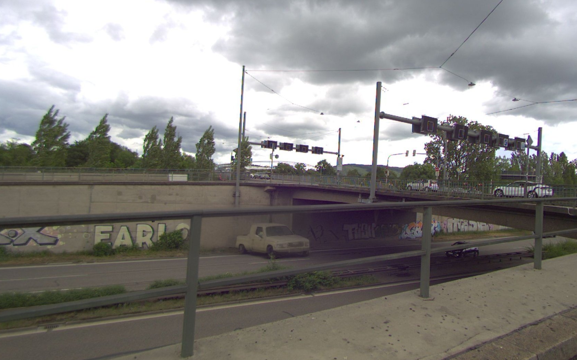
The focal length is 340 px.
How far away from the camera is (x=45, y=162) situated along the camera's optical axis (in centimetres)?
3630

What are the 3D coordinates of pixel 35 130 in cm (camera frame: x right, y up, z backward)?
(-2614, 493, -3556)

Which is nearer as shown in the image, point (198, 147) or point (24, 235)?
point (24, 235)

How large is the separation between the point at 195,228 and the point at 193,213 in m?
1.51

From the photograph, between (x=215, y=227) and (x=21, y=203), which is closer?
(x=21, y=203)

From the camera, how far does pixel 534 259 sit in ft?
114

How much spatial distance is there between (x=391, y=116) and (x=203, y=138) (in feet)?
89.8

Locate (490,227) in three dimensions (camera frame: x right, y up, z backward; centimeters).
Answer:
(3636, -817, -6021)

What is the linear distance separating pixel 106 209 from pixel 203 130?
19.3 metres

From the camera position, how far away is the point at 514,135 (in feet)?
113

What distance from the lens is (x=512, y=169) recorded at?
255ft

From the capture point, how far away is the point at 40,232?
2771 cm

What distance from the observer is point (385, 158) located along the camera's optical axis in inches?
2389

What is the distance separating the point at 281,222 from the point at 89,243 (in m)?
18.4

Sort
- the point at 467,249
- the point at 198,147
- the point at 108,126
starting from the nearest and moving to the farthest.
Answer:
1. the point at 467,249
2. the point at 108,126
3. the point at 198,147

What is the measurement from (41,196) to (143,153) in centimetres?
1501

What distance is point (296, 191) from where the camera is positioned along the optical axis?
37408 millimetres

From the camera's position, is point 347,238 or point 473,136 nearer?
point 473,136

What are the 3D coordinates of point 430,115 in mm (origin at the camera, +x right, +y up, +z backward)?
(11590, 5058, -27279)

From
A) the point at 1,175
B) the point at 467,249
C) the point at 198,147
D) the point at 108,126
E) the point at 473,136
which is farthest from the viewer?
the point at 198,147

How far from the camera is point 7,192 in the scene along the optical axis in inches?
1049

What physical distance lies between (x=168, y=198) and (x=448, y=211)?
24.1 meters

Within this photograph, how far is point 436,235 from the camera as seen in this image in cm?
4931
